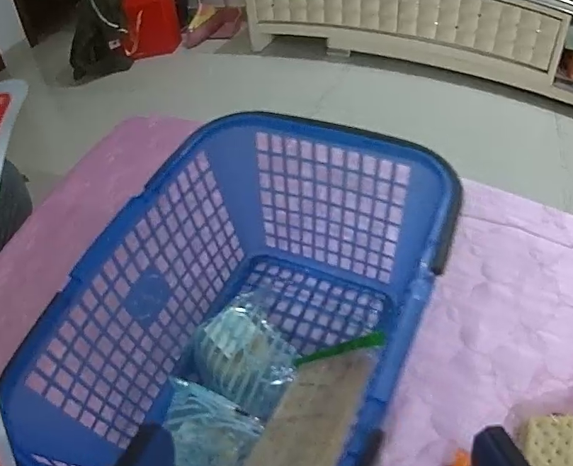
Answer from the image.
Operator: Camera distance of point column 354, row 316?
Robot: about 31.5 cm
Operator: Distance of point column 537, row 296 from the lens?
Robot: about 31.1 cm
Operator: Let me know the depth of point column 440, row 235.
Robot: about 20.5 cm
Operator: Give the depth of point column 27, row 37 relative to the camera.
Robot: about 222.9 cm
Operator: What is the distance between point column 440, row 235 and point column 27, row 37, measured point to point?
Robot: about 297.6 cm
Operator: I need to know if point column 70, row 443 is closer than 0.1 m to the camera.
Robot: no
